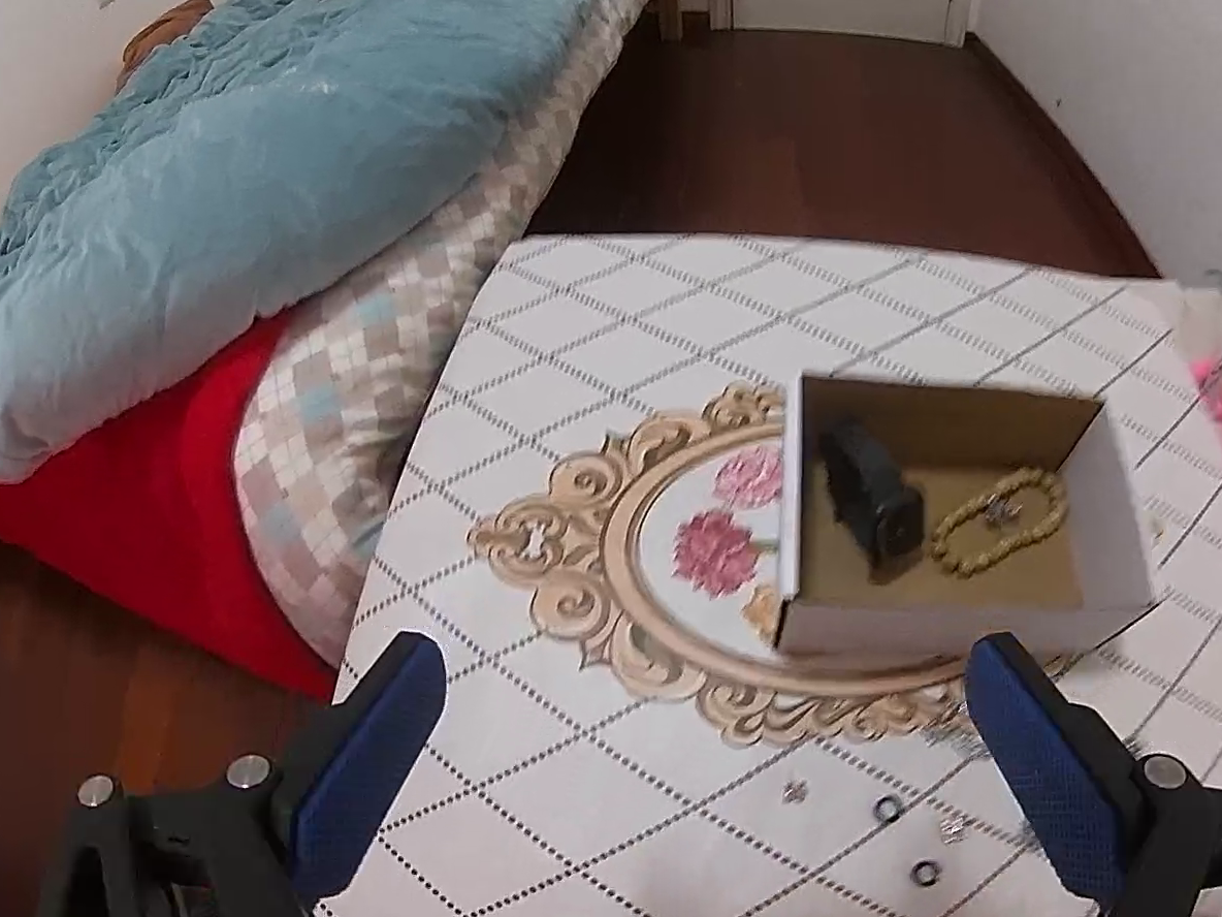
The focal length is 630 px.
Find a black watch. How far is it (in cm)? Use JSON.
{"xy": [882, 512], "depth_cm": 28.5}
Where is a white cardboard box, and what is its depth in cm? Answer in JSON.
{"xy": [1089, 581], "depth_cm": 29.2}
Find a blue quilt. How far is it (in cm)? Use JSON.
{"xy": [286, 138], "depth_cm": 34.7}
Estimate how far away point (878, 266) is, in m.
0.45
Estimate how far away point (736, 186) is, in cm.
128.4
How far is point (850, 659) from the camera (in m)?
0.29
